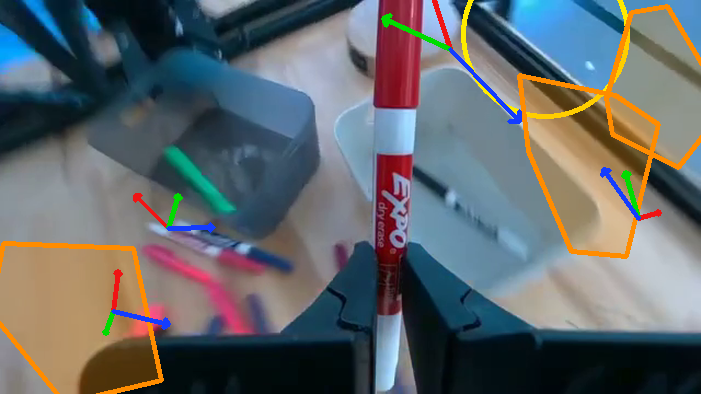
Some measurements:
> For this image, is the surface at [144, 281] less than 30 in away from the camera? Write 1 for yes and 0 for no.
1
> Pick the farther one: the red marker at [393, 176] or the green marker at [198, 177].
The green marker is further.
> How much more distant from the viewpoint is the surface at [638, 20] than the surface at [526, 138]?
The surface at [638, 20] sits 45.1 in further back.
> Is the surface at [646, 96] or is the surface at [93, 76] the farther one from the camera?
That's the surface at [646, 96].
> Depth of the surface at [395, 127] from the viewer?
It's 3.4 in away.
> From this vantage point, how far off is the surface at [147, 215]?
Somewhere near 14.5 in.
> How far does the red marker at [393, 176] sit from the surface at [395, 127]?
My estimate is 0.5 in.
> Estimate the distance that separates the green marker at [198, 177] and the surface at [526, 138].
~12.1 in
